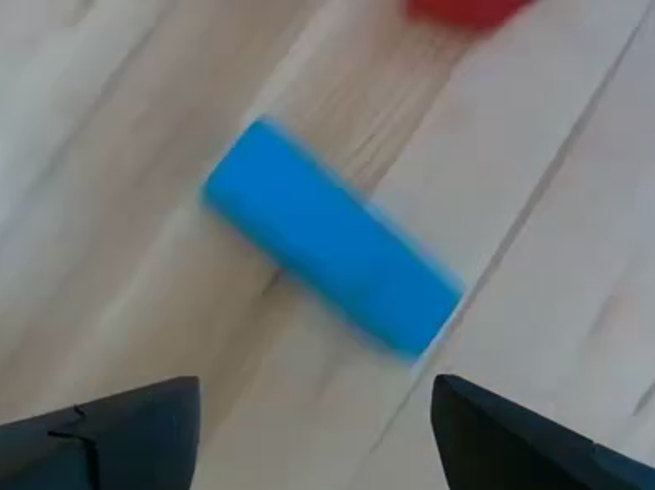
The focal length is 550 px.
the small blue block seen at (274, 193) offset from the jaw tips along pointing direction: 46 millimetres
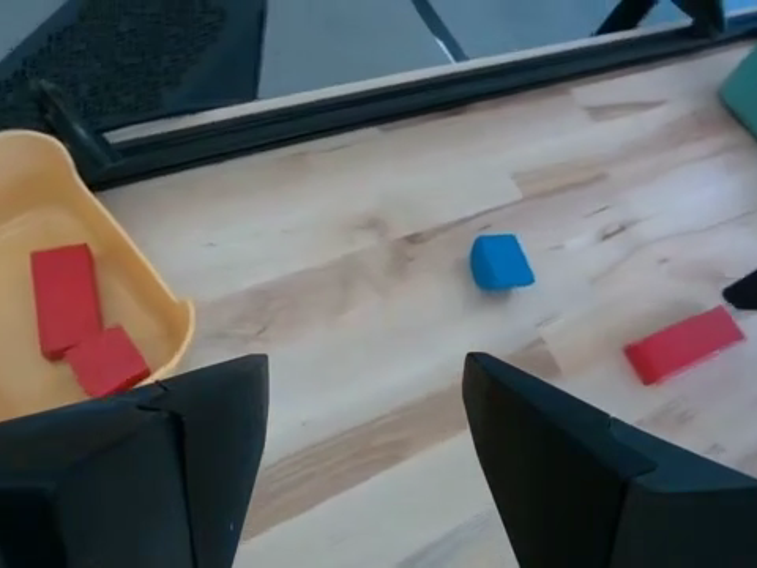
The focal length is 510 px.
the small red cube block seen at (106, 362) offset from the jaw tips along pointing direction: 130 millimetres
